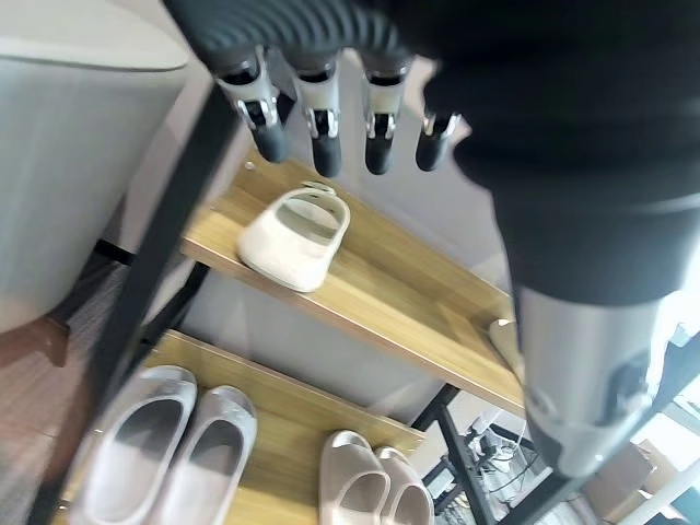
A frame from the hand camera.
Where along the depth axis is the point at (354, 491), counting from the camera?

~531 mm

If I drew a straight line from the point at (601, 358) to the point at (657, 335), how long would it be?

~11 mm

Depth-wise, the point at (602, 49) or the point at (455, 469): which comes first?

The point at (602, 49)

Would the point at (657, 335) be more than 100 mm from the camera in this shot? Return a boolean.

False

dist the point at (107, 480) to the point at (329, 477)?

~293 mm

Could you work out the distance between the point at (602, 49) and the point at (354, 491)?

~607 mm

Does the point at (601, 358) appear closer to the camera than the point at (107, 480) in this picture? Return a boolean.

True

